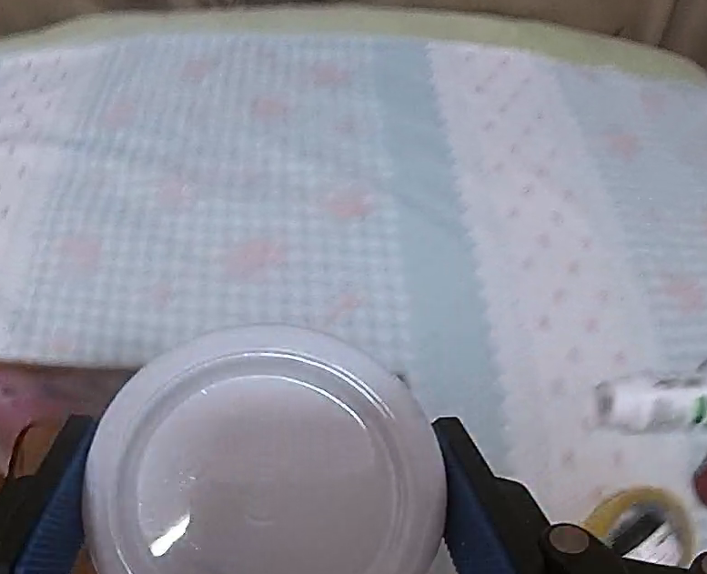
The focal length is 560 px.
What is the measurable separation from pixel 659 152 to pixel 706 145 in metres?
0.098

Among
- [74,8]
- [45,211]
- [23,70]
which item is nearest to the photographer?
[45,211]

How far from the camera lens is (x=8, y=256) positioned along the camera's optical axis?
1.529 ft

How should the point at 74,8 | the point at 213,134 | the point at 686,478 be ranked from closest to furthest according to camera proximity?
the point at 686,478 → the point at 213,134 → the point at 74,8

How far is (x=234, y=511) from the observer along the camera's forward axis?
92 millimetres

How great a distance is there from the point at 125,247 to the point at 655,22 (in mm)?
840

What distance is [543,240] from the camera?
50.9 centimetres

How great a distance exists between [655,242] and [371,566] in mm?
535

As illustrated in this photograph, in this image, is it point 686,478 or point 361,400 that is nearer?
point 361,400

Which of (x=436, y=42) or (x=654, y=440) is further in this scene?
(x=436, y=42)

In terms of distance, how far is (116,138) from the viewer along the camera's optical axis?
1.815ft

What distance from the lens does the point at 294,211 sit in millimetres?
511

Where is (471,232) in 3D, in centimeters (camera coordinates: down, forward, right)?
(-5.0, 50.9, 11.0)

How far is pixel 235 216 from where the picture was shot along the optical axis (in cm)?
50.5

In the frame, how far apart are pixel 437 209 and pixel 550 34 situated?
389 millimetres

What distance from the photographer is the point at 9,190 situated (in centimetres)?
51.0

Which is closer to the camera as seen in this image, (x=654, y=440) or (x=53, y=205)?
(x=654, y=440)

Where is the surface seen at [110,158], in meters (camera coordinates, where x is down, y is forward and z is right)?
(-0.136, 0.537, -0.252)

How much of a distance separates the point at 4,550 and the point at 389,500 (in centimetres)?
6.5

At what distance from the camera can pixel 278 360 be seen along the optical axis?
0.339 ft

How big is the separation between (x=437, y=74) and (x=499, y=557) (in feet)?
2.061

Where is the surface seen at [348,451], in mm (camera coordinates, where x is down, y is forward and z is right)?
(30, 98, 0)

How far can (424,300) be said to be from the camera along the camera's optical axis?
469 mm
